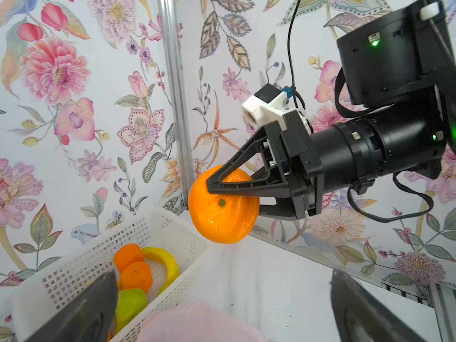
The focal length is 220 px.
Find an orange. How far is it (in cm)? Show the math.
Location: (223, 215)
Opposite edges: (193, 184), (249, 232)
Size in pixels = sqrt((249 - 193)**2 + (232 - 184)**2) = 74 px
Physical size ~ 7.1 cm
Depth = focal length * physical size / size in pixels = 220 * 7.1 / 74 = 21.1 cm
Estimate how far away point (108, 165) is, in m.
0.603
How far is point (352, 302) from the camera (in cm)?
8.1
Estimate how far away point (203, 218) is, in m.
0.209
